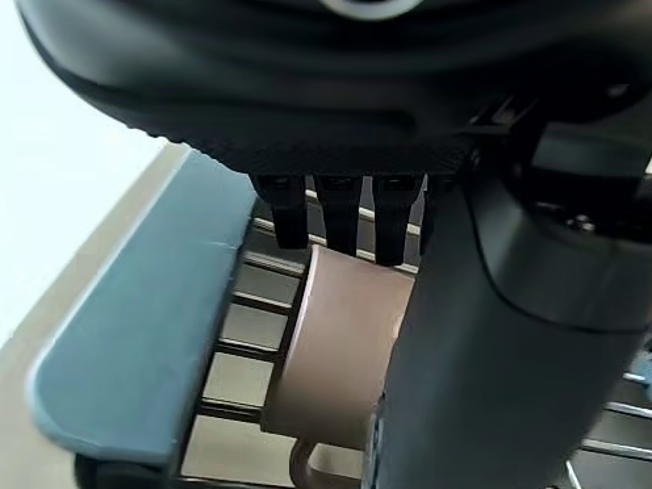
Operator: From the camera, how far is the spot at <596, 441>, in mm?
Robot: The depth is 187 millimeters.
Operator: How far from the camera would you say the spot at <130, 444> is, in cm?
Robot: 7 centimeters or so.
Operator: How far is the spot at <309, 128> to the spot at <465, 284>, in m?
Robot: That's roughly 0.04 meters.
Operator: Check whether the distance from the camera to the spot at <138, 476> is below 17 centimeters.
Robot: yes
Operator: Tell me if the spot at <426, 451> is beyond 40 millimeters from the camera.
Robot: yes
